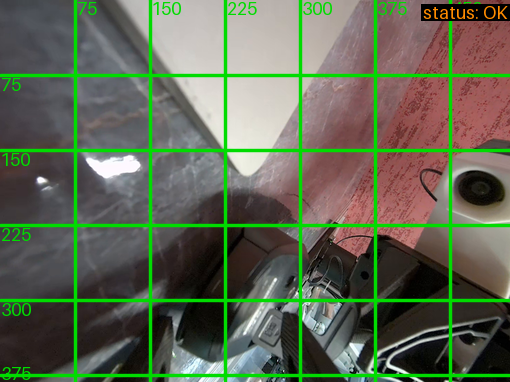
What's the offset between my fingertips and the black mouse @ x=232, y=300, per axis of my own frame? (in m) 0.002 m to the right, 0.021 m up, 0.006 m back.
